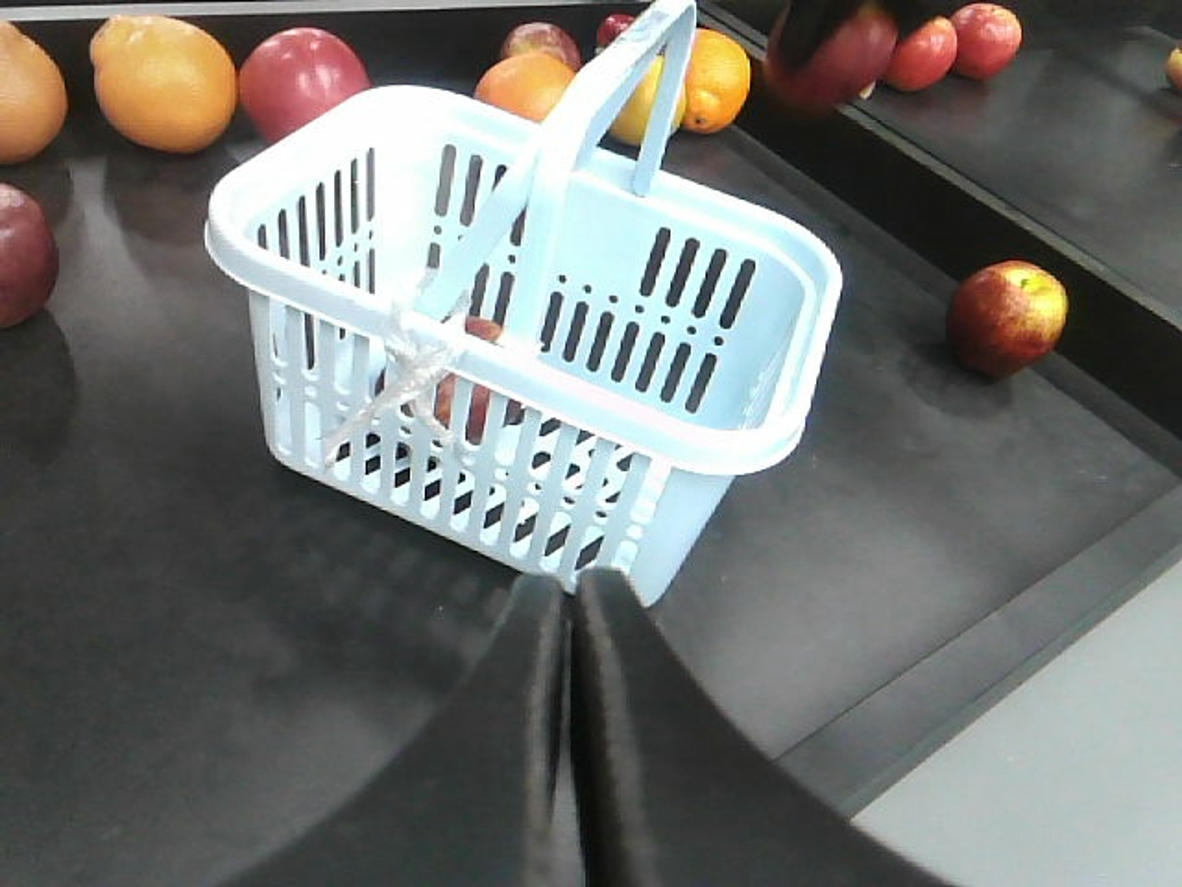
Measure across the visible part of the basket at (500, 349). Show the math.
Physical span ≈ 29.7 cm
Edges: (264, 423), (829, 247)
Apparent span = √((829 - 264)² + (423 - 247)²) = 592 px
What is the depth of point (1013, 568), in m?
0.54
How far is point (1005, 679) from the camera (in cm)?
39.8
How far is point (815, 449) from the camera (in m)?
0.58
